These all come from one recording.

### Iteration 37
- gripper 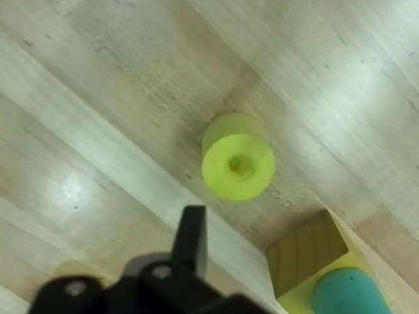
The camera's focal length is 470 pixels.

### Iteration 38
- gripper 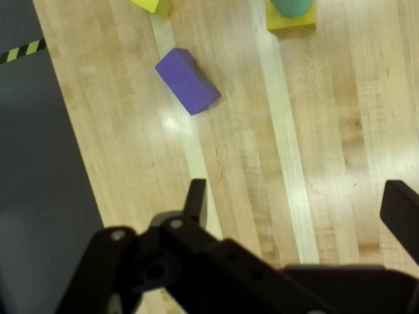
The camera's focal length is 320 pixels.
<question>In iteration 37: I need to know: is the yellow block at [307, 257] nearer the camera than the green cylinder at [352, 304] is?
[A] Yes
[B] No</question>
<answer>B</answer>
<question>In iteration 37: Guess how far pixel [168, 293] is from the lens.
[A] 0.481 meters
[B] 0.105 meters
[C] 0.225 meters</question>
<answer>B</answer>
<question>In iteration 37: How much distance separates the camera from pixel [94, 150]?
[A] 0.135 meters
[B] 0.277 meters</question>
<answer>B</answer>
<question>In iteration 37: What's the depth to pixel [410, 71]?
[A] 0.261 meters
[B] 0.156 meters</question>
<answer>A</answer>
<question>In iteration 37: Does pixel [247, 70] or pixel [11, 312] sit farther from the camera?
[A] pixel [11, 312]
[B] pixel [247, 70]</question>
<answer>A</answer>
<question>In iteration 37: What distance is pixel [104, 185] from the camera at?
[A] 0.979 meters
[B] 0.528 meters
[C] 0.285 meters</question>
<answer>C</answer>
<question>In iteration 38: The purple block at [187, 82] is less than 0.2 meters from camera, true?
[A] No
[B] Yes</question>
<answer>A</answer>
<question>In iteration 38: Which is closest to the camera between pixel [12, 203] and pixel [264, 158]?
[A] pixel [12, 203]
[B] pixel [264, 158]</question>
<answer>B</answer>
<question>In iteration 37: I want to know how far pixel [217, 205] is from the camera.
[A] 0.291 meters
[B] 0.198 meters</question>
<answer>A</answer>
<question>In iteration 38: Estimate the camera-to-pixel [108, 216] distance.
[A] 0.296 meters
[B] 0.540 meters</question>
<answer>B</answer>
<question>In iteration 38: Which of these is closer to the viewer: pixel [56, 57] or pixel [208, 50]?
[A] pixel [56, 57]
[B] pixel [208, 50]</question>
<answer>B</answer>
